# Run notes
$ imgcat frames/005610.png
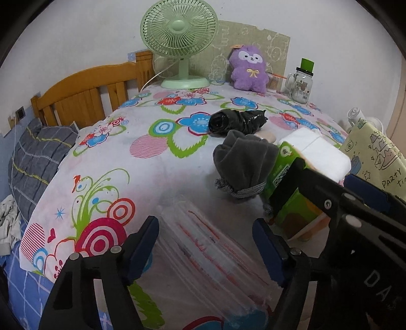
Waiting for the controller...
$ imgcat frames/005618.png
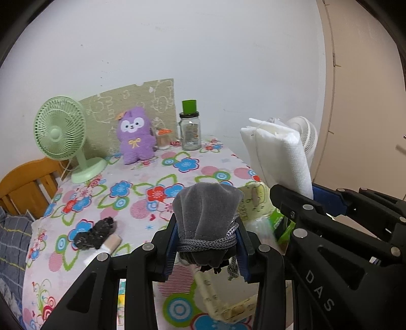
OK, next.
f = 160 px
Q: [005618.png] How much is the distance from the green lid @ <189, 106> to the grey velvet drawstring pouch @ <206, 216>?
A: 0.497 meters
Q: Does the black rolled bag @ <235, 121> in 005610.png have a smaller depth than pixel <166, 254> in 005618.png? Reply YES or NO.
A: NO
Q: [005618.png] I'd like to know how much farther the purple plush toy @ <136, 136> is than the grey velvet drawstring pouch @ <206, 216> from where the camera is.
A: 0.420 meters
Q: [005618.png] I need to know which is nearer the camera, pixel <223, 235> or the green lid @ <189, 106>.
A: pixel <223, 235>
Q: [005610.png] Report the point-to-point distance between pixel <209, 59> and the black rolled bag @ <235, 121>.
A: 0.503 meters
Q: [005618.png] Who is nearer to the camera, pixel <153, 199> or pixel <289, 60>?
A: pixel <153, 199>
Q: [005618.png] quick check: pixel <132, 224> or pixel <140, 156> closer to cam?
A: pixel <132, 224>
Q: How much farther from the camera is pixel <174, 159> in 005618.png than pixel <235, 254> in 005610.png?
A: 0.426 meters
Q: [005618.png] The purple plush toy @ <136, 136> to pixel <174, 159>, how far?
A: 0.162 meters
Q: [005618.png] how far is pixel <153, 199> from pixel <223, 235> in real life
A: 0.312 meters
